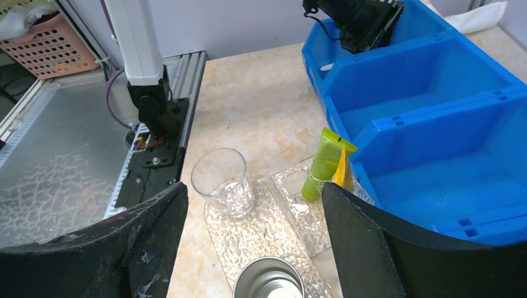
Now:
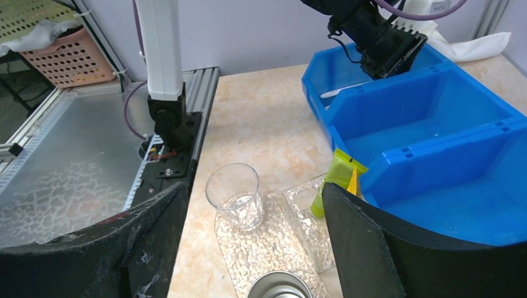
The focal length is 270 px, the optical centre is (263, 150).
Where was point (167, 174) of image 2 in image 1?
[154, 163]
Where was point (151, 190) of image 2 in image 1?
[138, 180]
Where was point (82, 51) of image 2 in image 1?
[61, 38]
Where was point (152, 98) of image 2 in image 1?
[132, 84]
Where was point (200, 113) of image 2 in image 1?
[187, 99]
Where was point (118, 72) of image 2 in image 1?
[100, 60]
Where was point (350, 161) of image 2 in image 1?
[338, 140]
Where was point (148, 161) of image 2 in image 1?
[135, 150]
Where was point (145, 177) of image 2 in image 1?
[131, 167]
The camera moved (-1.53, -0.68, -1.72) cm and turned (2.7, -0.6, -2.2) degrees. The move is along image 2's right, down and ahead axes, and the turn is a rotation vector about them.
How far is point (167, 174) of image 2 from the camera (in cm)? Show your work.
In image 1: (154, 163)
Lens distortion: small
With the camera's turn undone = (154, 163) rotated by (-2.7, 0.6, 2.2) degrees = (156, 172)
Parallax in x = 156 - 167 = -11 px
Pixels from centre = 156 - 263 = -107 px
Depth = (focal length * move right - pixels from centre * move ahead) / parallax = (270 * (-1.53) - (-107) * (-1.72)) / (-11) = (-413.1 - 184.04) / (-11) = -597.14 / (-11) = 54.3 cm
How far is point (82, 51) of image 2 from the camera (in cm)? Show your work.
In image 1: (61, 38)
Lens distortion: small
With the camera's turn undone = (61, 38) rotated by (-2.7, 0.6, 2.2) degrees = (73, 46)
Parallax in x = 73 - 82 = -9 px, too small to triangulate
Depth: about 77.9 cm
